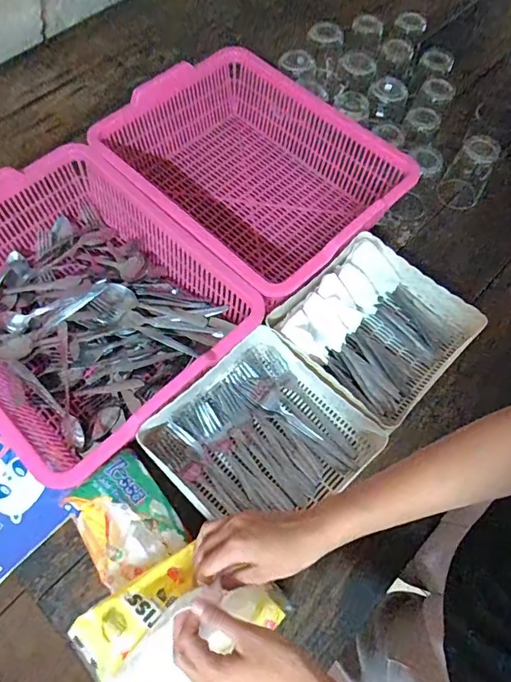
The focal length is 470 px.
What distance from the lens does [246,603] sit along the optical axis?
47.6 centimetres

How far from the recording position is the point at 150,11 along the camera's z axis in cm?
86.4

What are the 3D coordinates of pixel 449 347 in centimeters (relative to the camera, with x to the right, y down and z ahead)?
(26.7, 1.0, 64.4)

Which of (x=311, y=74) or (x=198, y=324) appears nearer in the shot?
(x=198, y=324)

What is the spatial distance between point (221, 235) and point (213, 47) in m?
0.449

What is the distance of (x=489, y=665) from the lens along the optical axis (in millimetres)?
336

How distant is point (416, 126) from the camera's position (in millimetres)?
719

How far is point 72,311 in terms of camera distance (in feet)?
1.953

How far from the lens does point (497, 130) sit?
715mm

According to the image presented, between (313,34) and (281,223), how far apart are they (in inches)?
14.25

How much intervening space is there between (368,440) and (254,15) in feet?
2.930

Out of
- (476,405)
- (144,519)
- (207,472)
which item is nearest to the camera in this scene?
(144,519)

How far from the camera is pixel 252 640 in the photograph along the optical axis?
36.6cm

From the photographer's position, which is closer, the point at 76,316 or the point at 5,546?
the point at 5,546

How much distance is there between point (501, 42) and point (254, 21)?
0.552 meters

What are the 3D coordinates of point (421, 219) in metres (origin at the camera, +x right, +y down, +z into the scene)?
(0.262, -0.192, 0.742)

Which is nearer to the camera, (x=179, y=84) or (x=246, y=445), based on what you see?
(x=246, y=445)

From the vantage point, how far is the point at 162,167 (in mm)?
717

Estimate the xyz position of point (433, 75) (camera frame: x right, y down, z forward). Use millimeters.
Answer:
(288, -430, 766)

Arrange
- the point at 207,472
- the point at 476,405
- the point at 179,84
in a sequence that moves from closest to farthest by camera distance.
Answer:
the point at 207,472
the point at 476,405
the point at 179,84

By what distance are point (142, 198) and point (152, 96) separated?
7.35 inches

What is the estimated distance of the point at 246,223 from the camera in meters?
0.724

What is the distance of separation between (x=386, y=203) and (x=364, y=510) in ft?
1.284
